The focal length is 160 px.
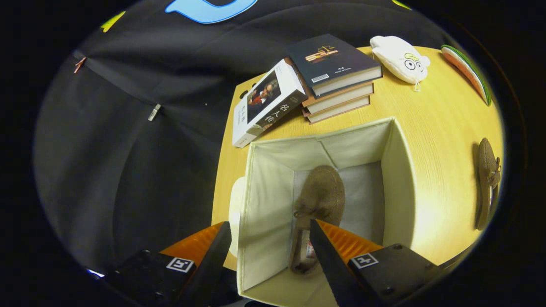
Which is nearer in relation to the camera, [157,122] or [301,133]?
[301,133]

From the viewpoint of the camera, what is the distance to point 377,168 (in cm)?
27.0

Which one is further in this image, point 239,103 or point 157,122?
point 157,122

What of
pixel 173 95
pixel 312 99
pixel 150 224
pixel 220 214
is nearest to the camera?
pixel 312 99

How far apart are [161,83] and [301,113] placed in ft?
2.397

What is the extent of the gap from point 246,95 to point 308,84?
28.2cm

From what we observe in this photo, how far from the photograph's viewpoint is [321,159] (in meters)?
0.282

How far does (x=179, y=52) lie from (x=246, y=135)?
0.561 m

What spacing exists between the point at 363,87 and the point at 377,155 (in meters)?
0.173

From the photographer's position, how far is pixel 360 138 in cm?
19.3

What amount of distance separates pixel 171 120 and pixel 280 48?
2.339ft

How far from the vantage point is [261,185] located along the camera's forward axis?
0.257 meters

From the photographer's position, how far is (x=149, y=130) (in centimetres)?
66.7

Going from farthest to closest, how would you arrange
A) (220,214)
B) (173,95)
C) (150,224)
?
(173,95), (150,224), (220,214)

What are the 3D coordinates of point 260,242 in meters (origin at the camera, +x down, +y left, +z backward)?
(0.168, 0.021, -0.227)

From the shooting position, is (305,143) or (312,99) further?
(312,99)

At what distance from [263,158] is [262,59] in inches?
22.87

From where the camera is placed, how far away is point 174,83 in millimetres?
638

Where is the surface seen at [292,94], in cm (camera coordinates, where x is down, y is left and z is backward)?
(-14.6, -4.2, -32.6)

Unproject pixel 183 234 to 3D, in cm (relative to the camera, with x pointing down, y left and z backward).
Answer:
(48.8, 47.8, -66.2)

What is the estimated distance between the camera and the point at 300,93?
0.322m

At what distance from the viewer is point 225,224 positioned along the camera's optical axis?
133 mm

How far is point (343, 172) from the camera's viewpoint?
0.312 metres
